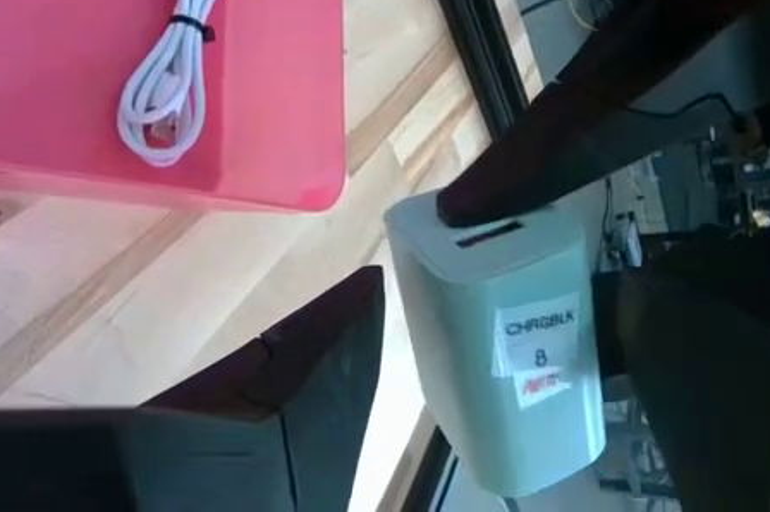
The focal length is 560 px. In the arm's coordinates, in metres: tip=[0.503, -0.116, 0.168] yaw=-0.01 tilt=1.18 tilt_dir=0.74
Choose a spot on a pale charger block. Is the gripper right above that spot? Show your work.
Pale charger block: pixel (518, 344)
Where the gripper would land: (41, 334)
Gap right in the image ≈ -0.017 m (measured parallel to the ground, though from here the point appears right of the landing spot)
Gap up in the image ≈ -0.011 m
Image right, in the arm's axes = (cos(yaw), sin(yaw)) = (cos(-0.01), sin(-0.01)) = (1.000, -0.010)
Image up, in the arm's axes = (-sin(yaw), cos(yaw)) = (0.010, 1.000)
Move = gap right * image right + gap up * image up = -0.017 * (1.000, -0.010) + (-0.011) * (0.010, 1.000) = (-0.017, -0.011) m
Target = tip + move = (0.503, -0.116) + (-0.017, -0.011) = (0.486, -0.127) m
Distance to move = sqrt((-0.017)^2 + (-0.011)^2) = 0.02025 m
Lined up (within 0.02 m)? 0.02025 >= 0.02, so no
